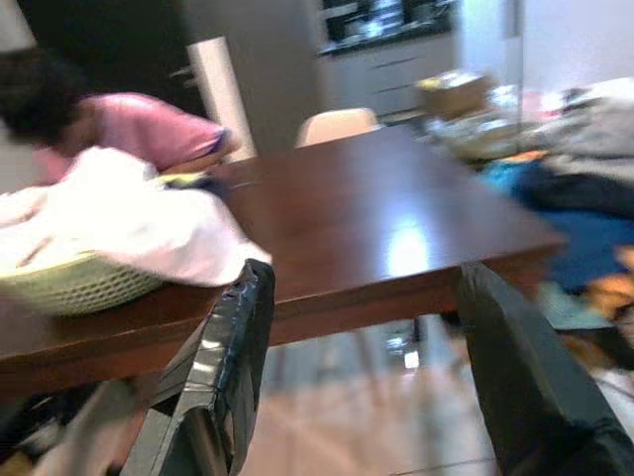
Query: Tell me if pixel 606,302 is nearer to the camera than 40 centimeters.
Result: no
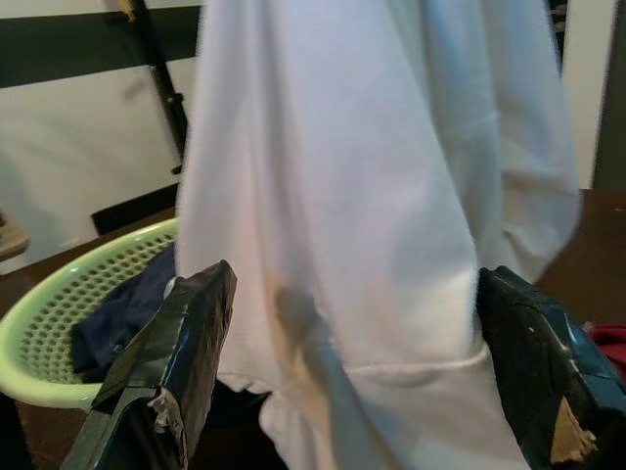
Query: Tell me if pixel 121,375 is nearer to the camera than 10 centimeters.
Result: yes
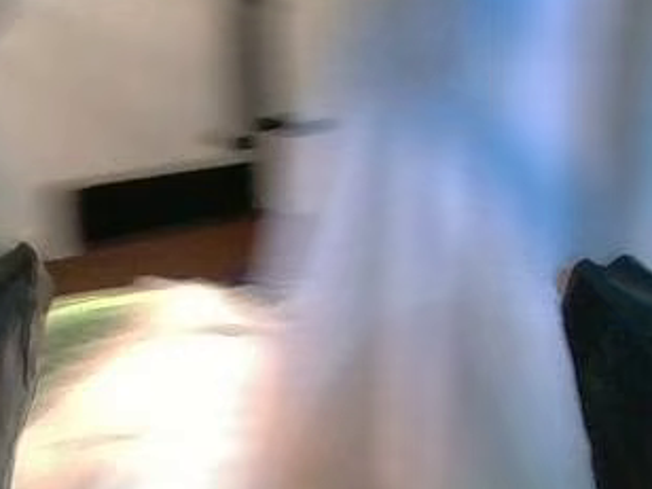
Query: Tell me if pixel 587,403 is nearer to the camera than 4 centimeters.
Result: no
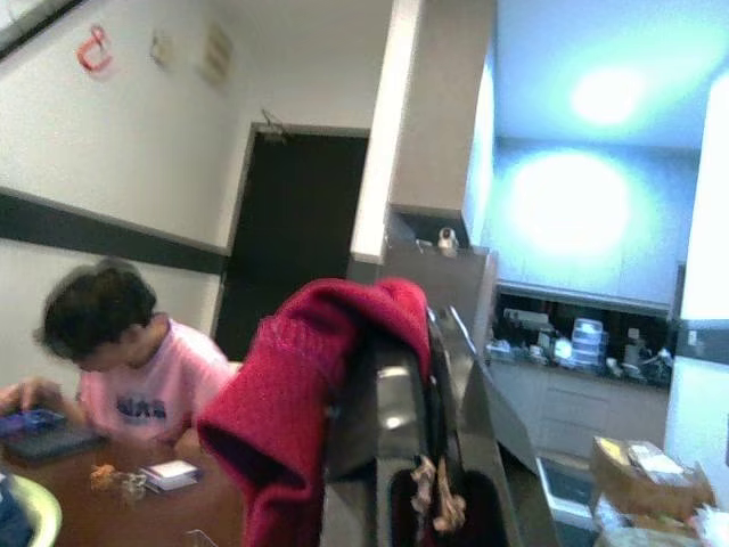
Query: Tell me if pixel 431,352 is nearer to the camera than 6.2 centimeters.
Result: no
